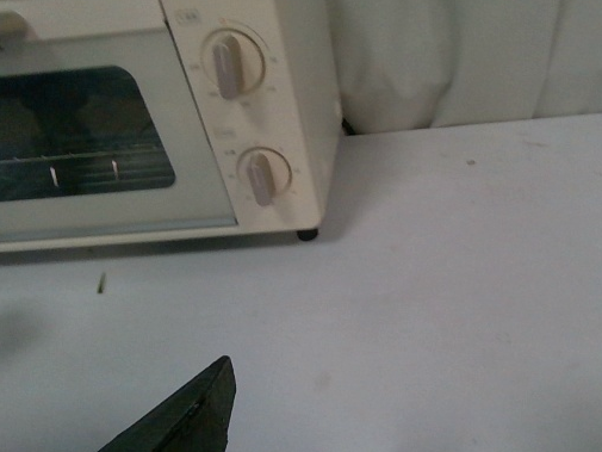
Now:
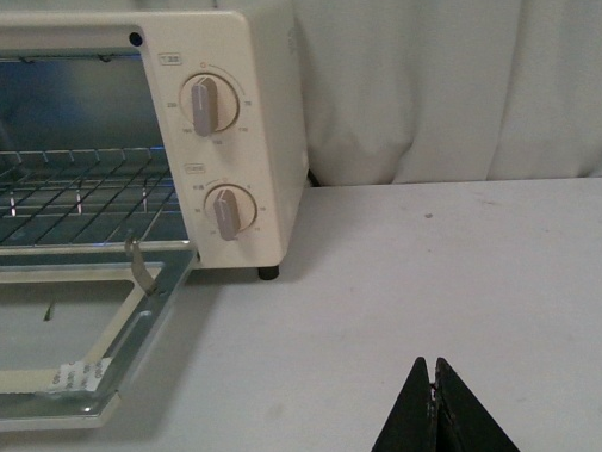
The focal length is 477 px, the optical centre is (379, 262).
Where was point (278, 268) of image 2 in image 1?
[317, 230]
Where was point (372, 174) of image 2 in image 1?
[410, 119]
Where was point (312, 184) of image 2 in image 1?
[348, 133]
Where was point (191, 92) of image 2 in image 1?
[213, 53]
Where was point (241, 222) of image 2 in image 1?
[275, 186]
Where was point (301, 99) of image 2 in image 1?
[330, 43]
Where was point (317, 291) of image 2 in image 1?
[358, 251]
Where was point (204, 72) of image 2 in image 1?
[225, 28]
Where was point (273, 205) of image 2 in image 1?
[308, 167]
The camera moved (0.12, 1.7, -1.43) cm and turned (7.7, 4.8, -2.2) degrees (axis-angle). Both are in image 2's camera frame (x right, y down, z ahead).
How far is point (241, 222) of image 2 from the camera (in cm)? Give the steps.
Match in image 1: (275, 186)
Lens distortion: small
Without the rotation = (275, 186) rotated by (-7.7, -4.8, 2.2) degrees = (236, 245)
Shift in y = 245 - 222 = 23 px
Pixels from centre = 245 - 262 = -17 px
Depth = (focal length * move down - pixels from centre * move ahead) / shift = (477 * 1.7 - (-17) * (-1.43)) / 23 = (810.9 - 24.31) / 23 = 786.59 / 23 = 34.2 cm
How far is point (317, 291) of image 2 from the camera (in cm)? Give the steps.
Match in image 1: (358, 251)
Lens distortion: small
Without the rotation = (358, 251) rotated by (-7.7, -4.8, 2.2) degrees = (317, 314)
Shift in y = 314 - 291 = 23 px
Pixels from centre = 314 - 262 = 52 px
Depth = (focal length * move down - pixels from centre * move ahead) / shift = (477 * 1.7 - 52 * (-1.43)) / 23 = (810.9 - (-74.36)) / 23 = 885.26 / 23 = 38.5 cm
